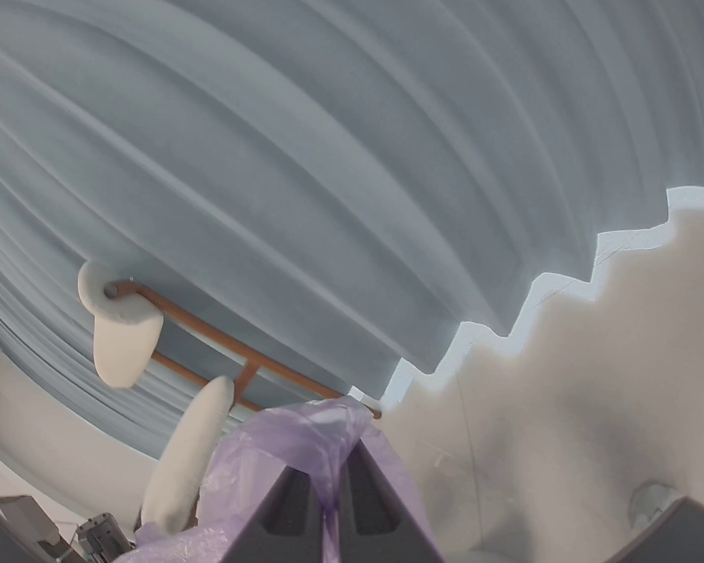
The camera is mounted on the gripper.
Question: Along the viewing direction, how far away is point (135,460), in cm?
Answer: 196.4 centimeters

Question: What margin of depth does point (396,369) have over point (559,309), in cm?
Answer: 24.5 centimeters

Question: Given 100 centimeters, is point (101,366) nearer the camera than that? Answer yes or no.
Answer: Yes

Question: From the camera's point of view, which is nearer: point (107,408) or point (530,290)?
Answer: Point (530,290)

